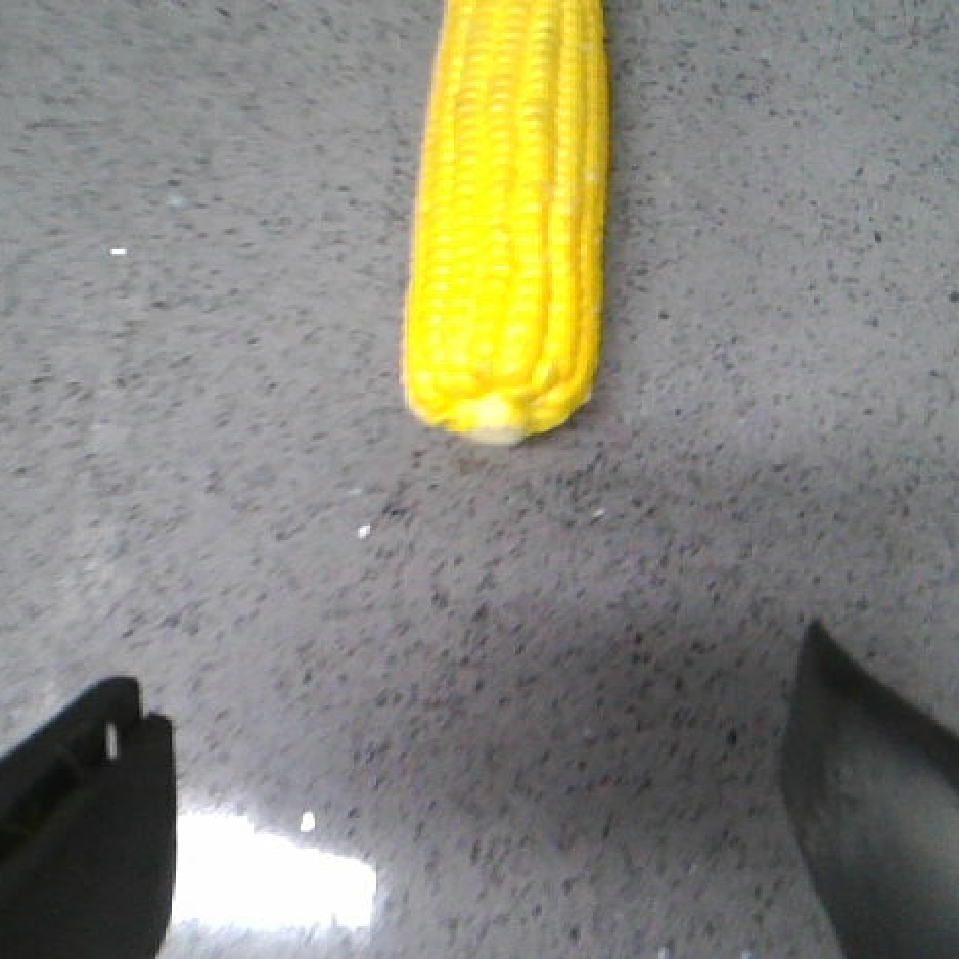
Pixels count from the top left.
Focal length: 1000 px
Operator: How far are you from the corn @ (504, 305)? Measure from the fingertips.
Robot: About 13.8 centimetres straight-line.
